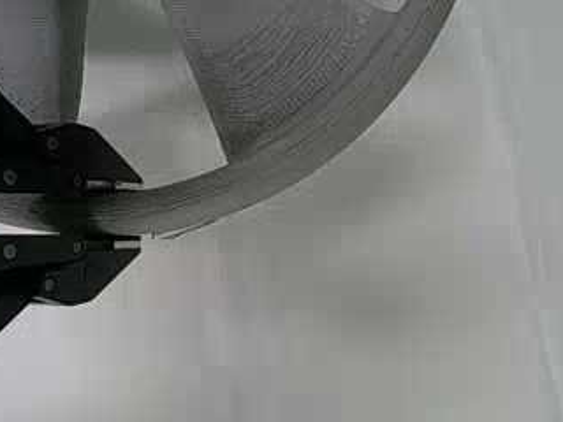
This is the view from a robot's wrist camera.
Does the camera see the spot at pixel [555, 101] at a greater distance than the spot at pixel [134, 108]?
[1] Yes
[2] No
[1]
Compute the depth difference, the spot at pixel [468, 67] minus the spot at pixel [124, 356].
[1] 19.2 centimeters
[2] 9.2 centimeters
[2]
Along the viewing direction, how far away is the spot at pixel [270, 206]?
[1] 72.5 centimeters
[2] 46.1 centimeters
[3] 29.3 centimeters
[3]
Less than 20 centimeters between the lens and the spot at pixel [6, 343]?
[1] No
[2] Yes
[1]
